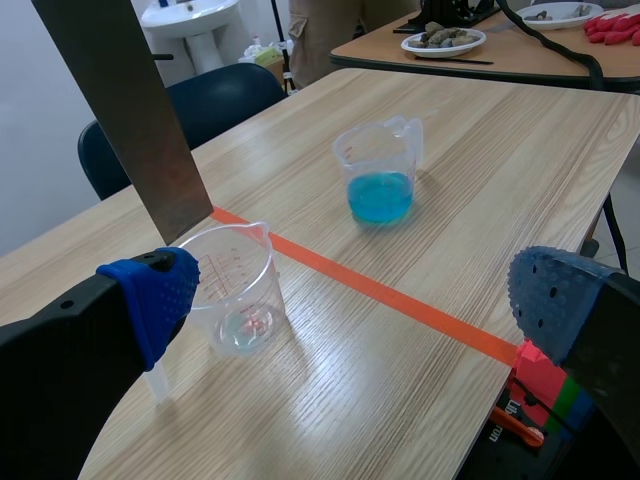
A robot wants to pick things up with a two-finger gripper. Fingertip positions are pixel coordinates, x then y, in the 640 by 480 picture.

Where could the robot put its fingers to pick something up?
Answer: [[339, 186], [419, 169]]

